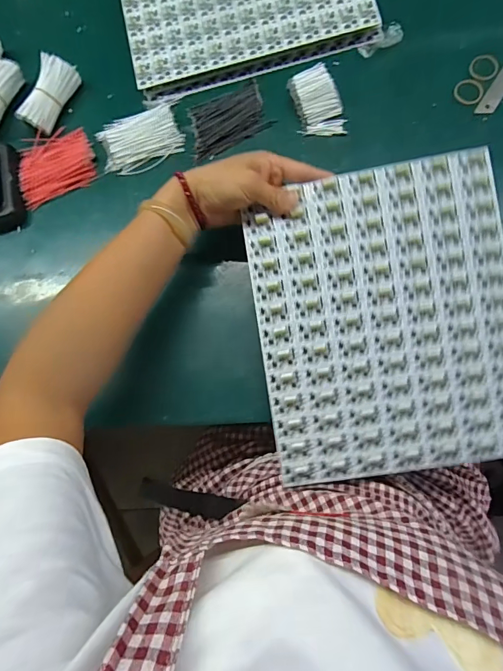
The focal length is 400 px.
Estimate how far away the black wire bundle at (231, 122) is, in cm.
47.2
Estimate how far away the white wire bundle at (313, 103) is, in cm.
45.9
